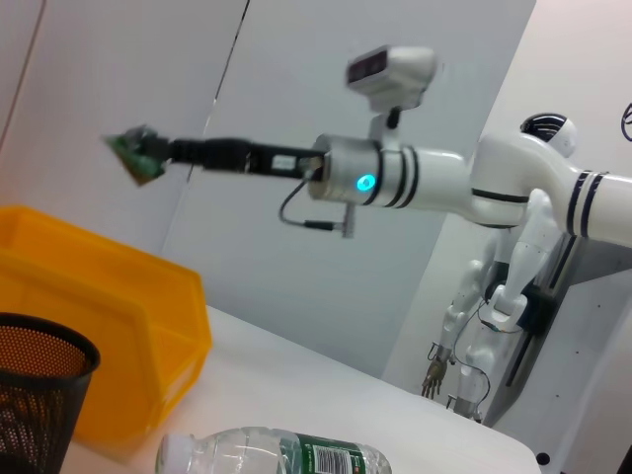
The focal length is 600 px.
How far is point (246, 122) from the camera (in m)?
0.91
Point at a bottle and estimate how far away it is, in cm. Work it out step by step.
Pixel: (242, 449)
Endpoints: (159, 450), (377, 450)
Size in the image = 377 - 159 = 218 px
Real size: about 17.4 cm
Distance from the camera = focal length * real size / size in the image = 600 * 17.4 / 218 = 47.9 cm
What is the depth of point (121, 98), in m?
0.66
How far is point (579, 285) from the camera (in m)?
2.00
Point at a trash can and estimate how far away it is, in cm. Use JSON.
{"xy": [49, 360], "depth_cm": 38.5}
